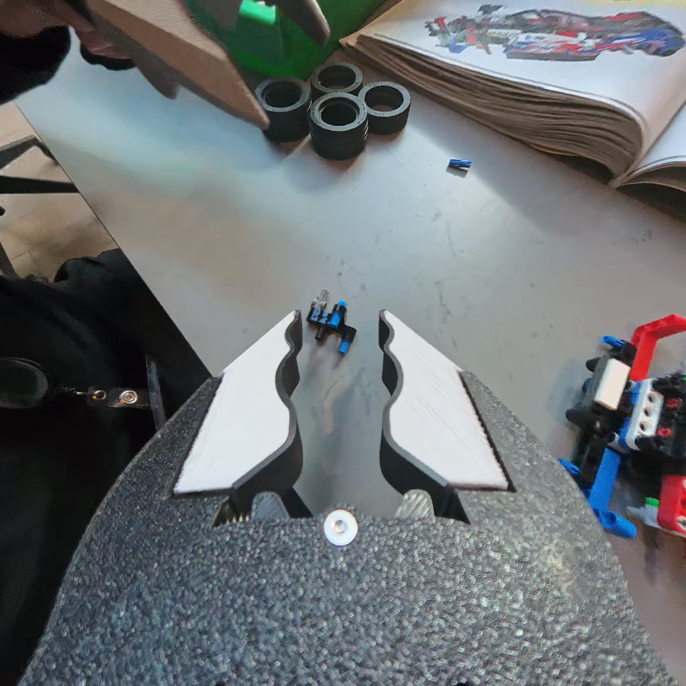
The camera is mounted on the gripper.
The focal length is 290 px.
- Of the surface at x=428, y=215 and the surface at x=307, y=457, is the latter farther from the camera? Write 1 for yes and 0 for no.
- 0
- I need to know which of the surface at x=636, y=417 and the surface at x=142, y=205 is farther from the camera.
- The surface at x=142, y=205.
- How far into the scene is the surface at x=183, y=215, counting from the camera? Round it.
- 21 centimetres.
